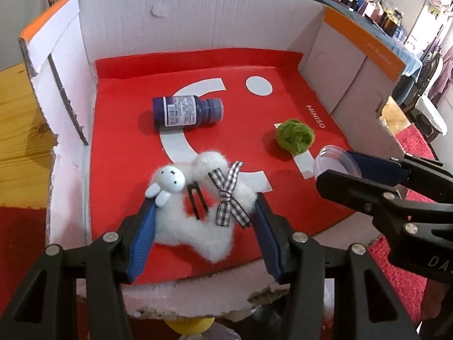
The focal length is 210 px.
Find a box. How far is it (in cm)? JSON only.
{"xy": [167, 19], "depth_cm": 17.5}
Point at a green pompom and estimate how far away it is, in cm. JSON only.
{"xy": [294, 136], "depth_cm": 16.0}
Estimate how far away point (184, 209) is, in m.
0.11
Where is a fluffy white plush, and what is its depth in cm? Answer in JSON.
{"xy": [209, 239], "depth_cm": 9.7}
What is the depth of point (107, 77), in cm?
19.9
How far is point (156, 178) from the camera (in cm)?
10.9
